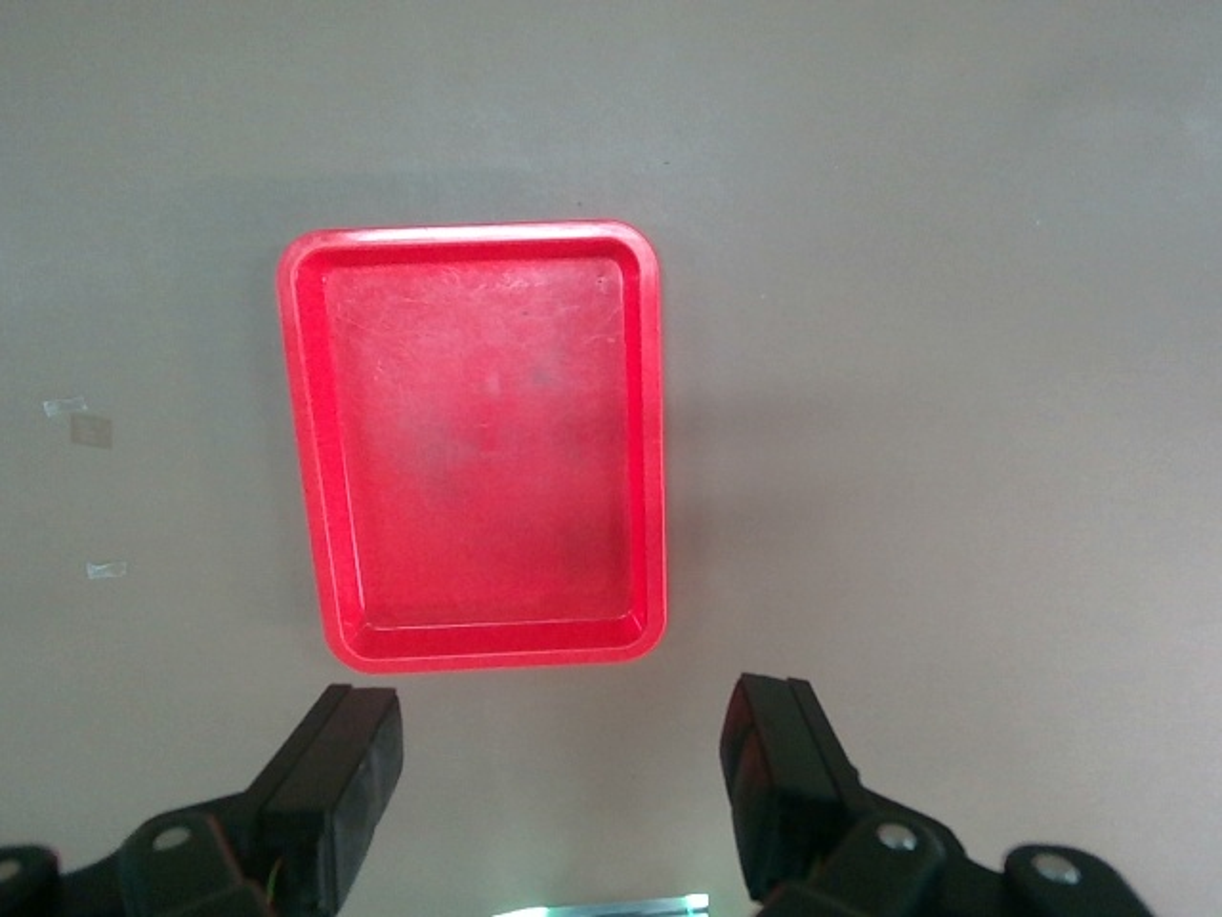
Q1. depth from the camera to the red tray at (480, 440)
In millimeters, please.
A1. Depth: 564 mm.

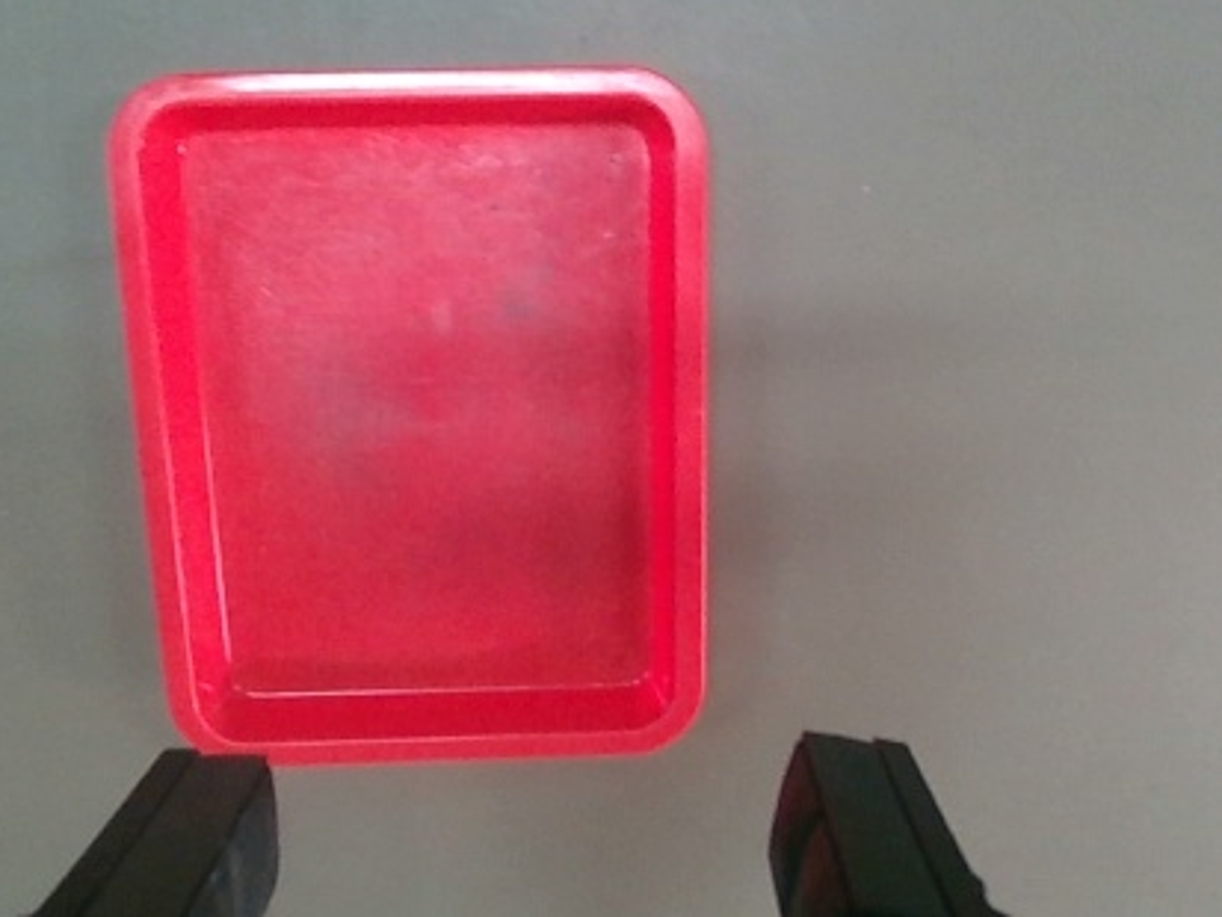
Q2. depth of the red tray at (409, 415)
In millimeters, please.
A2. Depth: 559 mm.

